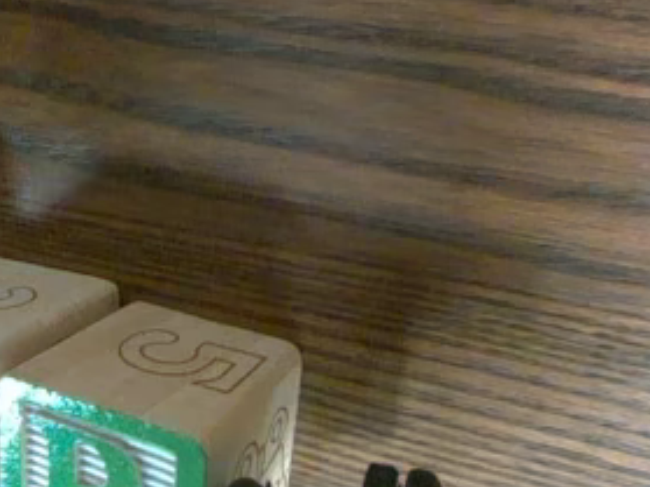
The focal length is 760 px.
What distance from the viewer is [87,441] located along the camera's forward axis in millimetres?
91

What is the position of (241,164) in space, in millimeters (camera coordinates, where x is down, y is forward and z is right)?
(-11, 109, -12)

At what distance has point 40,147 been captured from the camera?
0.393 feet

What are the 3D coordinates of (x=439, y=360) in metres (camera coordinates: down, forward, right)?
(0.016, 0.106, 0.016)

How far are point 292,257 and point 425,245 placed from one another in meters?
0.020

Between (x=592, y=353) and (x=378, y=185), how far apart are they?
0.115 feet

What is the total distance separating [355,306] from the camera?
0.355 ft

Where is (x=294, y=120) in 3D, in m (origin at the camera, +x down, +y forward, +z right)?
(-0.017, 0.104, -0.004)

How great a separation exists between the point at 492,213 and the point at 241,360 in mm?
39

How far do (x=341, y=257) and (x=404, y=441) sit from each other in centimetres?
2.9

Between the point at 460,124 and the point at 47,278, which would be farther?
the point at 47,278

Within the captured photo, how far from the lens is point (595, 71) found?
0.090 m

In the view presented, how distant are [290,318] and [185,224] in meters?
0.021

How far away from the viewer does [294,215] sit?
10.8cm

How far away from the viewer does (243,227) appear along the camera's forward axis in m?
0.111

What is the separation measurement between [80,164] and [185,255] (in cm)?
2.3

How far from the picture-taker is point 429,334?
0.346 feet

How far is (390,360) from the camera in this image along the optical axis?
10.9cm

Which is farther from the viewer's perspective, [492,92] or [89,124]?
[89,124]

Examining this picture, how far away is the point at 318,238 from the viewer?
0.107 metres

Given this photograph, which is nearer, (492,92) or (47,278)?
(492,92)
